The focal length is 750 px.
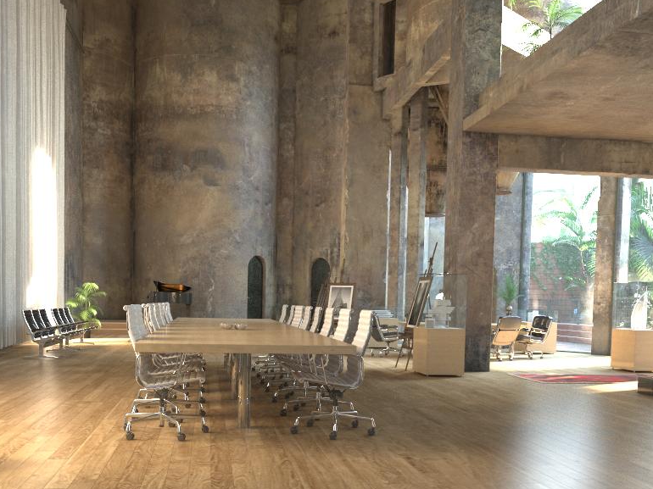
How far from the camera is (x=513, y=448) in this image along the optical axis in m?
5.49

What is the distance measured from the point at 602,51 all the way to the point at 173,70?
1896 cm

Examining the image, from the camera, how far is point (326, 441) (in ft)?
18.4

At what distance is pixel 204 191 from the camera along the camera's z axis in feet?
81.7

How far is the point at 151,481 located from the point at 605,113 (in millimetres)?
8967

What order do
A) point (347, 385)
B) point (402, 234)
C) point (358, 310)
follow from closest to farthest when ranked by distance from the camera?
point (347, 385)
point (358, 310)
point (402, 234)

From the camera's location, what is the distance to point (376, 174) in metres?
19.2

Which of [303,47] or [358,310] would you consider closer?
[358,310]

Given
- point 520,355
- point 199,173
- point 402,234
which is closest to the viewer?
point 520,355

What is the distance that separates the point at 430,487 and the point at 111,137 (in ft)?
75.5

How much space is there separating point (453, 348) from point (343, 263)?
6.74 meters

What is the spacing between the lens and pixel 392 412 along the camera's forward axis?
286 inches

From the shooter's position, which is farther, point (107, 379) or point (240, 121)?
point (240, 121)

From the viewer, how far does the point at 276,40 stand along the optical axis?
27.0m

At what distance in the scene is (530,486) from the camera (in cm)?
433

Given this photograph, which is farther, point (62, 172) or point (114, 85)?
point (114, 85)

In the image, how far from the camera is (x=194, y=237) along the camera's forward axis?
24.7 metres

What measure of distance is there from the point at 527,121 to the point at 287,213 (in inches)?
643

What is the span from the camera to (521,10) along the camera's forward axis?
15515 millimetres

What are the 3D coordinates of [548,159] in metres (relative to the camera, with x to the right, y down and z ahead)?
(3.62, -1.36, 12.45)

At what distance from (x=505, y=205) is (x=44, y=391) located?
13.5 metres

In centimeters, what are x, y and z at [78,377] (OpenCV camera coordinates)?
(-332, 177, 983)

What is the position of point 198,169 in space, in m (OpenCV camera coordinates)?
(-4.19, -2.39, 24.93)
